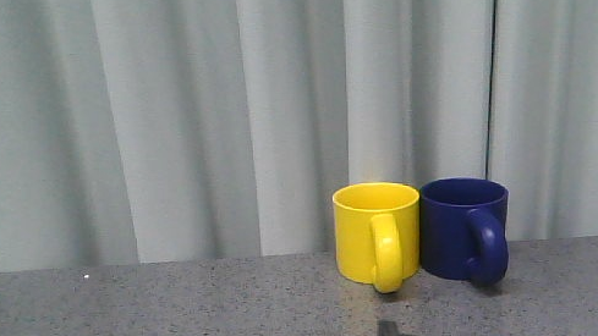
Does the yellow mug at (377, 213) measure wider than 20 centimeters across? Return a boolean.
false
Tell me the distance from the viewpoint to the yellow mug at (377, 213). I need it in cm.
56.9
